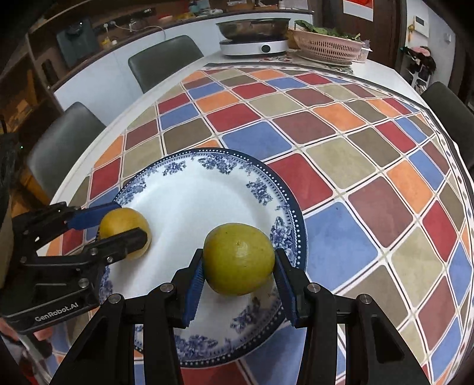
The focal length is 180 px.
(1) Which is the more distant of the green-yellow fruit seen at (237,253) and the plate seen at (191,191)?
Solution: The plate.
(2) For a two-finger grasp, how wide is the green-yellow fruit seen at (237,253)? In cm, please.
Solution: 4.3 centimetres.
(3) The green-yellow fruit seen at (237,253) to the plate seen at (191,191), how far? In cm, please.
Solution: 10.7 centimetres.
